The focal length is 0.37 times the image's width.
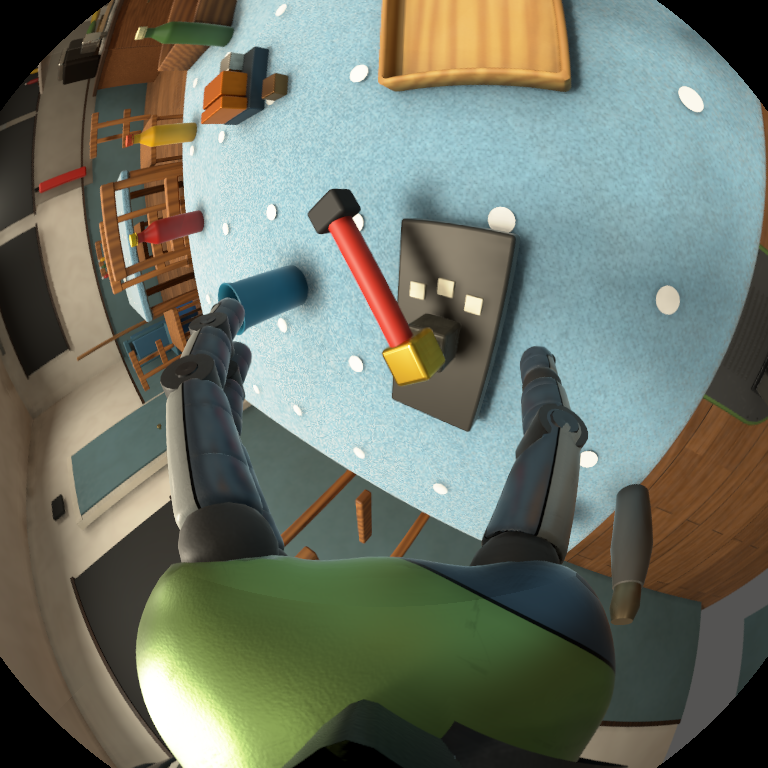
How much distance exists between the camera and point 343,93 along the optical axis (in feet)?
0.682

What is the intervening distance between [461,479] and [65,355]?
533.0 centimetres

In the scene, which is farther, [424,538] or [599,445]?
[424,538]

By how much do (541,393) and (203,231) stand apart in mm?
733

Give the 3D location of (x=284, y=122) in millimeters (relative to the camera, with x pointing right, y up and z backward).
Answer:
(-142, 374, -265)

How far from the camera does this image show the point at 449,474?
0.421 metres

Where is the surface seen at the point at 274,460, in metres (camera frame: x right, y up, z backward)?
(-0.850, -0.594, -2.037)

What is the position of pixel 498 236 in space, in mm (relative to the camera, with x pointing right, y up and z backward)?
(94, 121, -198)

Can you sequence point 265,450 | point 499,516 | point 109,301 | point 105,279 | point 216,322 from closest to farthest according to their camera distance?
point 499,516, point 216,322, point 265,450, point 105,279, point 109,301

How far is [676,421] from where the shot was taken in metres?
0.183

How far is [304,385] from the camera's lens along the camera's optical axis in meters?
0.536

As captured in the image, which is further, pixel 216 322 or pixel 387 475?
pixel 387 475

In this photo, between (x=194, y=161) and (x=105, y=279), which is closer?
(x=194, y=161)

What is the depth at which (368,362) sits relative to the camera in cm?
40.4

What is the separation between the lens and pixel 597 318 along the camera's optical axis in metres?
0.205

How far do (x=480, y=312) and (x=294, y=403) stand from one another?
0.468 meters

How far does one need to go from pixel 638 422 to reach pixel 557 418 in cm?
25.6

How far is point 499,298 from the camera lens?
0.739ft

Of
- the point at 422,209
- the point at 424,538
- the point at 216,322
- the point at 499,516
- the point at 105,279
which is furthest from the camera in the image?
the point at 105,279

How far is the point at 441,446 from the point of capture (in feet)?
1.318

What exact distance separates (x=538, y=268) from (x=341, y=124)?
0.280 m

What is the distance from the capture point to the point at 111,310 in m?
2.826

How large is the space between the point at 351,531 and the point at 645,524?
1.693 m
